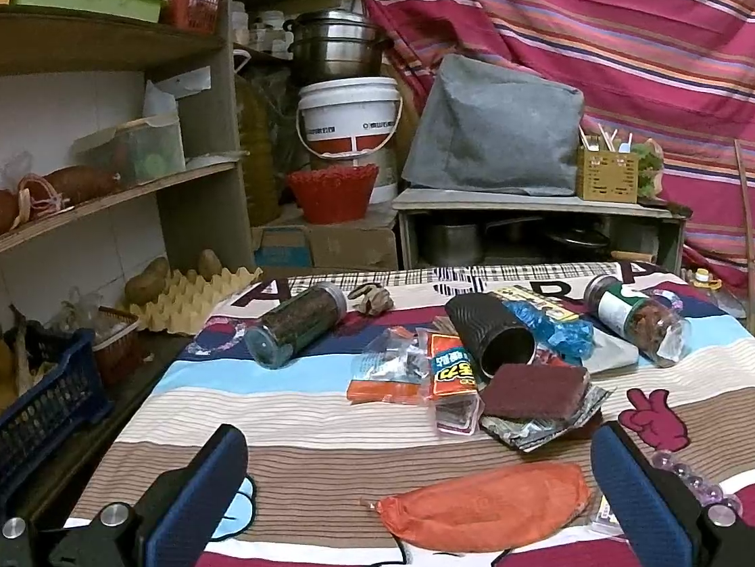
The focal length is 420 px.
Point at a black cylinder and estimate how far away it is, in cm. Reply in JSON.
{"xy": [493, 336], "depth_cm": 35.2}
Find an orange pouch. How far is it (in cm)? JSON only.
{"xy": [508, 507], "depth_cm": 25.0}
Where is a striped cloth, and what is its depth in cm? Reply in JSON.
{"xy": [670, 1], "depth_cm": 90.6}
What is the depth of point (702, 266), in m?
1.314
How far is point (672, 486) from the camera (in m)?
0.074
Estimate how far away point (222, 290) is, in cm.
82.1
